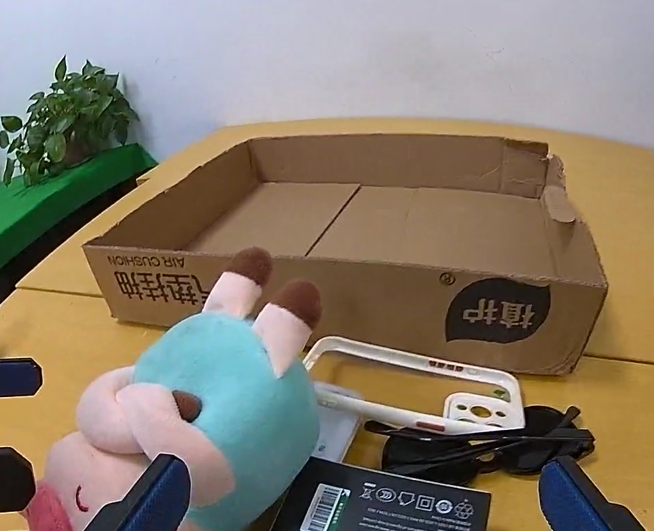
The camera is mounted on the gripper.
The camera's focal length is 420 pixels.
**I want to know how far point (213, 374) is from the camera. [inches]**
It's 6.8 in away.

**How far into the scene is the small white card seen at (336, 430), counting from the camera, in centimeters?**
The camera is 23.8 cm from the small white card seen at (336, 430).

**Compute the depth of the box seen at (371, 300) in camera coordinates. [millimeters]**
Somewhere near 287 mm.

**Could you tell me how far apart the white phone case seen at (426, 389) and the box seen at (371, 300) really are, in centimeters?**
That's roughly 7.5 cm.

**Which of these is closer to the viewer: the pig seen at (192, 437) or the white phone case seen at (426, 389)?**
That would be the pig.

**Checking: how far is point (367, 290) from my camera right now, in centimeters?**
Looks like 28.3 cm.

